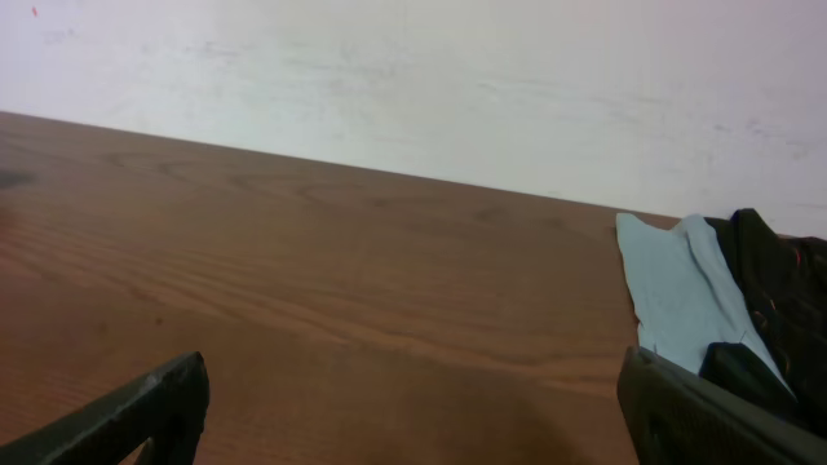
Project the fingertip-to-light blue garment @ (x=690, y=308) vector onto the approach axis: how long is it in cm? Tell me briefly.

Roughly 26.5 centimeters.

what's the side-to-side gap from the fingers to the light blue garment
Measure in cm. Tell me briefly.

Approximately 27.0 centimeters right.

